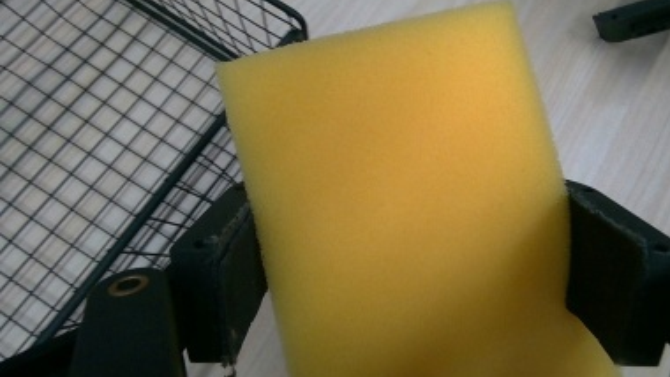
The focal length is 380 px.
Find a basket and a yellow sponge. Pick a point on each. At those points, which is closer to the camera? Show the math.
Basket: at (117, 30), depth ≈ 21.6 cm
Yellow sponge: at (406, 191), depth ≈ 7.8 cm
Depths: 7.8 < 21.6
Answer: yellow sponge
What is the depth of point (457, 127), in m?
0.079
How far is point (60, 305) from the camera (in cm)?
17.9
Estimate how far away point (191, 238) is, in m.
0.068
